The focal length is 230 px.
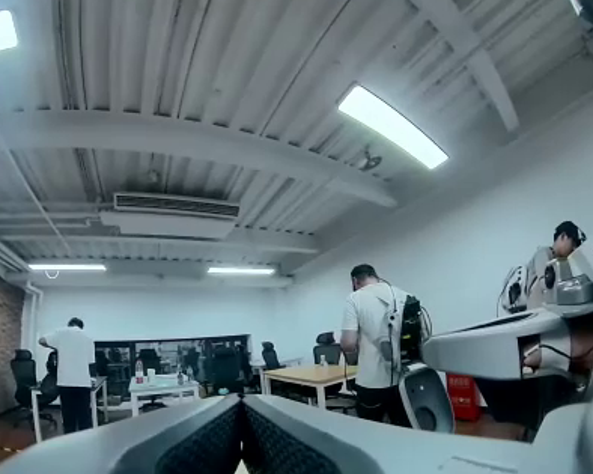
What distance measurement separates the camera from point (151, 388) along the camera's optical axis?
1.711 meters

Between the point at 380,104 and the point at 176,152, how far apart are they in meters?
1.515

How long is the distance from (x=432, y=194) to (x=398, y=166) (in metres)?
0.559

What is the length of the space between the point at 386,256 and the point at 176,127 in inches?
120.68

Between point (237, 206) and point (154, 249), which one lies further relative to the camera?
point (154, 249)

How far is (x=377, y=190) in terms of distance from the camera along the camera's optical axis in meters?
2.986

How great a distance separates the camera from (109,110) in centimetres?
140.6

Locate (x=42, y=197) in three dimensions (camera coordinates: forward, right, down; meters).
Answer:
(1.709, -2.941, -0.676)

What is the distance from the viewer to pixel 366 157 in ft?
6.500

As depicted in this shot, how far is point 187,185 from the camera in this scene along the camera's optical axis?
2521mm

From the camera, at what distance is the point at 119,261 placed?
3.595m

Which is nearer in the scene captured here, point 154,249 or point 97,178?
point 97,178

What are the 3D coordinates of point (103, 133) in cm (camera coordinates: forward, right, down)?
(131.3, -139.4, -88.8)

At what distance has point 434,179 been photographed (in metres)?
2.795

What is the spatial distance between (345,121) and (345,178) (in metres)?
0.649

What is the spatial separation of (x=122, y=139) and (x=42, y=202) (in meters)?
1.688

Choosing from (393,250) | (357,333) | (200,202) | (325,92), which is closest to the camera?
(357,333)

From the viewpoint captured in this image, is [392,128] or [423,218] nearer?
[392,128]

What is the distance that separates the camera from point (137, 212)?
2.168 meters

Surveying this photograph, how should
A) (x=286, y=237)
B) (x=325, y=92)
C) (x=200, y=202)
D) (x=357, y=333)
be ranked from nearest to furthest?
1. (x=357, y=333)
2. (x=325, y=92)
3. (x=200, y=202)
4. (x=286, y=237)

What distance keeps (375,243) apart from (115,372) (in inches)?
212.40

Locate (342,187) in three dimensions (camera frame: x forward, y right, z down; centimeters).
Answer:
(266.8, 52.3, -56.6)

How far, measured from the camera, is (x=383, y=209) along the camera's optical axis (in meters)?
3.414
